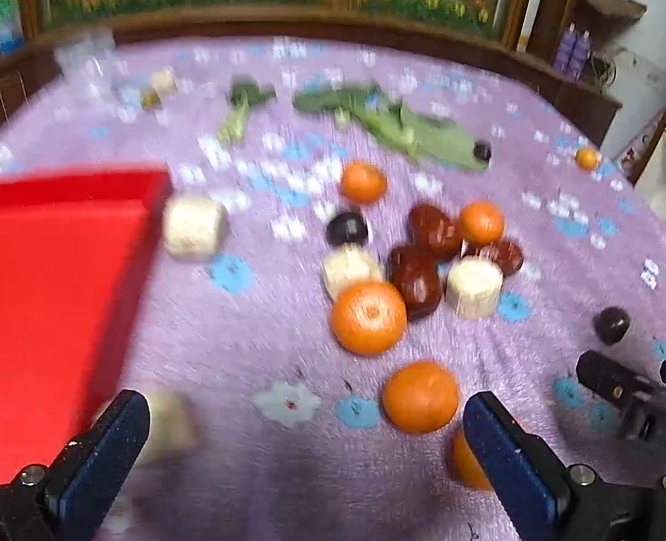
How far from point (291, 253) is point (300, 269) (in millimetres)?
14

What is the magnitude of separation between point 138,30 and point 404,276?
1.28 meters

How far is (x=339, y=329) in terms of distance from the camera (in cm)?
17.2

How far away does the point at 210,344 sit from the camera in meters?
0.18

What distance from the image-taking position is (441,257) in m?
0.23

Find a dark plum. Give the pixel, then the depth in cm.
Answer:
(482, 152), 34.6 cm

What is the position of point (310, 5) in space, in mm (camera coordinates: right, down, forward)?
(-61, -910, 1049)

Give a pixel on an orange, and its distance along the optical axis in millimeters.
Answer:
[421,398], 147 millimeters

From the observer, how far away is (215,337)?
0.18m

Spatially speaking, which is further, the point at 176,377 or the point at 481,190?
the point at 481,190

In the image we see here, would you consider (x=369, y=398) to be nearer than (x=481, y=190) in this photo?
Yes

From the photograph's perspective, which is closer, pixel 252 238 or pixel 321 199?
pixel 252 238

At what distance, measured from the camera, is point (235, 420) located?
15.1cm

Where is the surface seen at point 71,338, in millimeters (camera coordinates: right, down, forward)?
(-137, 35, 160)

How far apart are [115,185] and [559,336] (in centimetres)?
31.6

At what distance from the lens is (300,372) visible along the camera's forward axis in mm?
173

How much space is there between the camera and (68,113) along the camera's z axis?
1.123ft

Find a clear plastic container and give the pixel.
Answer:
[89,60]

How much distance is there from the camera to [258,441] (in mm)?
146

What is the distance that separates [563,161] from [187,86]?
0.49 meters
